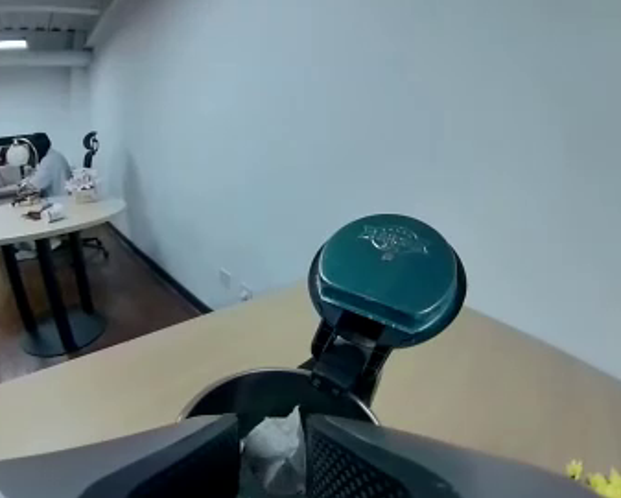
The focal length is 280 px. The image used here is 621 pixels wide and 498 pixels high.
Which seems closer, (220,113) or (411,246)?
(411,246)

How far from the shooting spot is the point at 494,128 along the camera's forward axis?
649 millimetres

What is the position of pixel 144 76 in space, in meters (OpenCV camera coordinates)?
(-1.313, -1.484, 1.910)

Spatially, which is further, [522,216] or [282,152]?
[282,152]

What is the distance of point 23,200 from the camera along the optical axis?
4.096 ft

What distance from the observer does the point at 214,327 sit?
0.486 m

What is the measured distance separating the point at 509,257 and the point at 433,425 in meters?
0.526

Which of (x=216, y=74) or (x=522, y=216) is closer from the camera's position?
(x=522, y=216)

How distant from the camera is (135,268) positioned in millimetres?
2422

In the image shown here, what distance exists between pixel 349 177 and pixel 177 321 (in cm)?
151.2

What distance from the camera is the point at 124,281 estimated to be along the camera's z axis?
7.063 ft

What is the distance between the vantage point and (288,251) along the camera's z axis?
1.205 metres

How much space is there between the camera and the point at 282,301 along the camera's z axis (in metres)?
0.622

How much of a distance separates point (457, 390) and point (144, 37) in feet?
9.683

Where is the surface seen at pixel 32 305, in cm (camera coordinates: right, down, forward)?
(-214.2, 37.8, 149.4)

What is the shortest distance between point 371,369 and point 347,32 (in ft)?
3.511

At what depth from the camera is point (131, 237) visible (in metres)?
2.716
